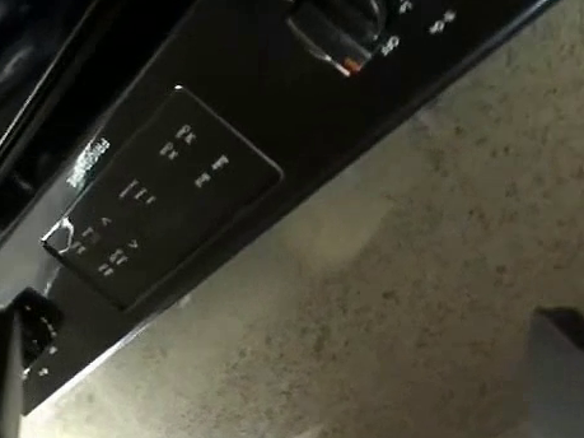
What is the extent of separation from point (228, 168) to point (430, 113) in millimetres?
151

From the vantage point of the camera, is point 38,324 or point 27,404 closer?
point 38,324

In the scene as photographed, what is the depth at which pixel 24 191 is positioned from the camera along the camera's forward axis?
0.766m

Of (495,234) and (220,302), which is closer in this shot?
(495,234)

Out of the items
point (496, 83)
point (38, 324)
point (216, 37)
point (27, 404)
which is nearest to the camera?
point (216, 37)

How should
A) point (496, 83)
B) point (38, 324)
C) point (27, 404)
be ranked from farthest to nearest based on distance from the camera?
point (27, 404) > point (38, 324) > point (496, 83)

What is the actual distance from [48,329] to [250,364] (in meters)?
0.195

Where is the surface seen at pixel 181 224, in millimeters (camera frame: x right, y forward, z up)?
(-83, 698, -4)

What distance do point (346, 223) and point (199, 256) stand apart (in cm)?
12.8

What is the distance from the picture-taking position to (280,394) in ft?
2.930

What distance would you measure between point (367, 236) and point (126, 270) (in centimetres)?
19.4

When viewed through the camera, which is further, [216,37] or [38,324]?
[38,324]

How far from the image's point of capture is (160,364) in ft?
3.182

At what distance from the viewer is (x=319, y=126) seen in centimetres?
59.7

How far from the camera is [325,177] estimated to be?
0.622 m

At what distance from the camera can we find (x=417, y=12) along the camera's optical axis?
529 mm

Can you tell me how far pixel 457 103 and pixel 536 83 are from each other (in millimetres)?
54

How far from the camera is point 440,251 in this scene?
73.6cm

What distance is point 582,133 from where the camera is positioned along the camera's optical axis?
64.5cm

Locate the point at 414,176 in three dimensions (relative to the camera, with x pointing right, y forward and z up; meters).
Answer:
(0.086, 0.719, 0.031)

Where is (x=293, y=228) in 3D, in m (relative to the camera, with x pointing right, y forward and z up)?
(-0.001, 0.800, -0.008)

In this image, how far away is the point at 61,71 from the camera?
68.5 centimetres

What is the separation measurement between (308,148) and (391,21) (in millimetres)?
107
